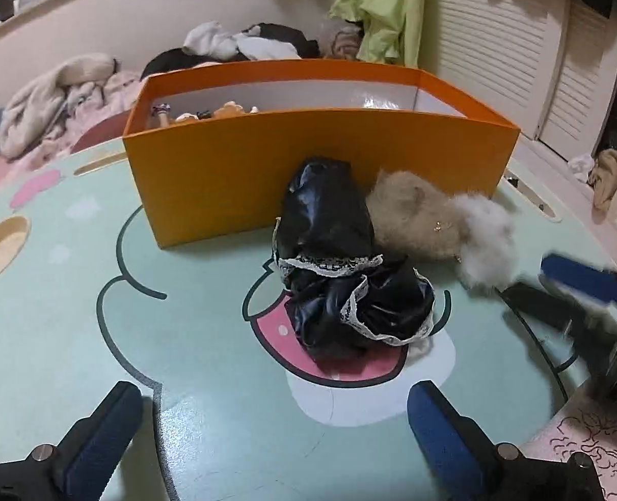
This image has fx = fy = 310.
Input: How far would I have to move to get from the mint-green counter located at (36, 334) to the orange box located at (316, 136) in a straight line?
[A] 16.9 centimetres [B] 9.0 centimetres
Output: A
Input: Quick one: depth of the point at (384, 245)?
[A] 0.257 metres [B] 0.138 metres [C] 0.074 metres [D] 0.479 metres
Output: B
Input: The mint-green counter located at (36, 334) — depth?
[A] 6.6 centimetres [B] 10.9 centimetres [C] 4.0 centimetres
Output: B
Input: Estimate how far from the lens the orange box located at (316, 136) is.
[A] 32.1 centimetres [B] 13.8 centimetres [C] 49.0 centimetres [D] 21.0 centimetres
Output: B
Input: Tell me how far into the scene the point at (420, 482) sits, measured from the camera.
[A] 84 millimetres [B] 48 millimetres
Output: A
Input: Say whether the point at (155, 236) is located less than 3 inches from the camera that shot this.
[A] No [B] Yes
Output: A
